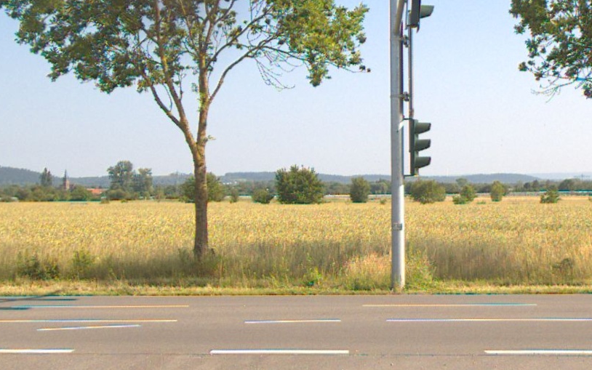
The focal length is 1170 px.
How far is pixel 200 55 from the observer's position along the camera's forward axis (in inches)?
1319

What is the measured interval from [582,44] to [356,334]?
80.0 ft

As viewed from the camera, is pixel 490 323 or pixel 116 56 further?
pixel 116 56

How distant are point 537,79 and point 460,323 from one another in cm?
2046

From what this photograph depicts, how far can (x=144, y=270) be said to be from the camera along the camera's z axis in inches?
1320

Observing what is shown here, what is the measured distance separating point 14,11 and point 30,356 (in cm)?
2152

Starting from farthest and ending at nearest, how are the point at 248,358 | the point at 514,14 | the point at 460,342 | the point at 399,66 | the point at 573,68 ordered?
the point at 573,68 > the point at 514,14 > the point at 399,66 > the point at 460,342 > the point at 248,358

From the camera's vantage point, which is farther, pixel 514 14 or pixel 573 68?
pixel 573 68

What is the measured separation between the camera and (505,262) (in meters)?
35.4

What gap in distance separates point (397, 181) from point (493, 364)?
13424 mm

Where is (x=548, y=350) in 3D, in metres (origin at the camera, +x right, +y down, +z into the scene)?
(2.76, 1.72, 12.65)

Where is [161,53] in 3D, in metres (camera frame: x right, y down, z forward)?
(-3.67, -3.44, 32.76)

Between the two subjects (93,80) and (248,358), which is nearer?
(248,358)

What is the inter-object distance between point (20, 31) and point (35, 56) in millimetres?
744

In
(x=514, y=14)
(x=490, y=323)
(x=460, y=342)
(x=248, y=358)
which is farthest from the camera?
(x=514, y=14)

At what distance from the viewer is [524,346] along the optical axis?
43.2 ft

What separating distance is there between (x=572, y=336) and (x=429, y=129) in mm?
11436

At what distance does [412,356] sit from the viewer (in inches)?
477

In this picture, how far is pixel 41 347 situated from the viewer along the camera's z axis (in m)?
13.3

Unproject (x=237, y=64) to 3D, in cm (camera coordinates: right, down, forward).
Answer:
(-167, -331, 3402)

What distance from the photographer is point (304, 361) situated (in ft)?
39.0

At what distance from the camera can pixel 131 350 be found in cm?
1296

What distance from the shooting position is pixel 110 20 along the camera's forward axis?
35.6 meters
